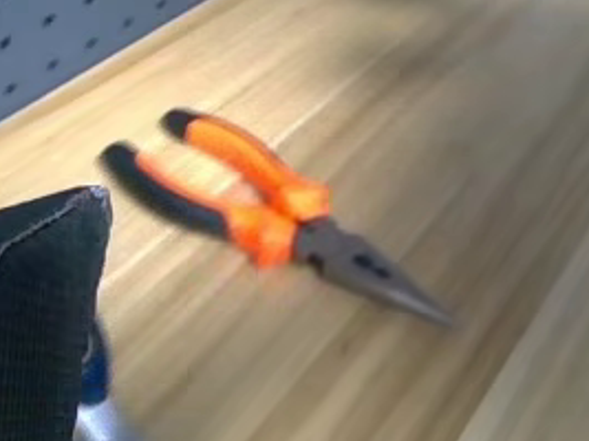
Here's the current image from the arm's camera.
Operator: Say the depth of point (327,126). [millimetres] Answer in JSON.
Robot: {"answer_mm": 411}
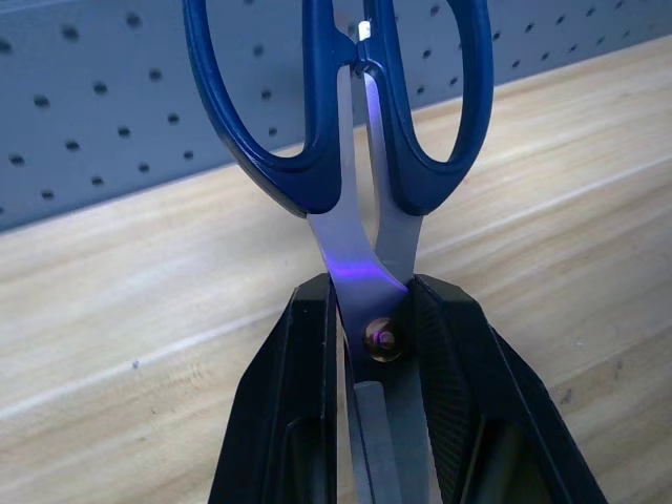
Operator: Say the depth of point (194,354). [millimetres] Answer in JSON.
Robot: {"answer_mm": 187}
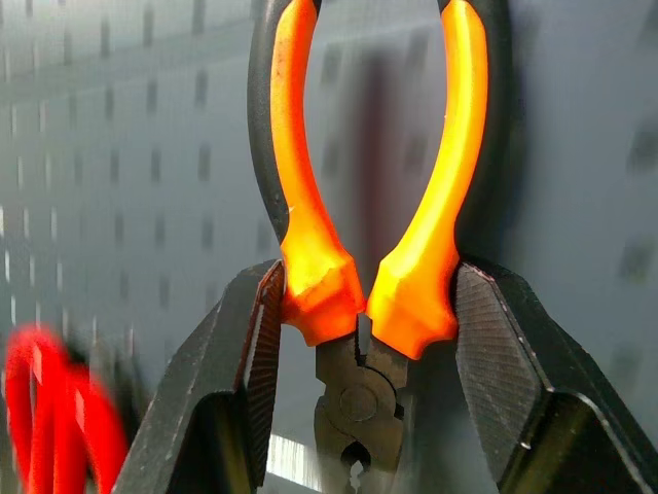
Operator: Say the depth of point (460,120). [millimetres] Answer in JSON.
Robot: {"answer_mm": 80}
